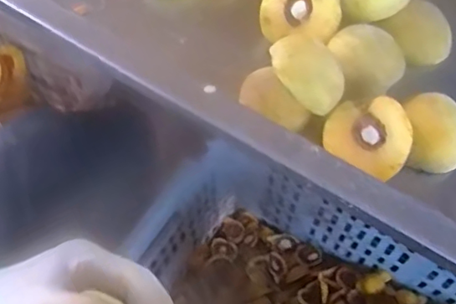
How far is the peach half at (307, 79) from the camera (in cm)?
41.9
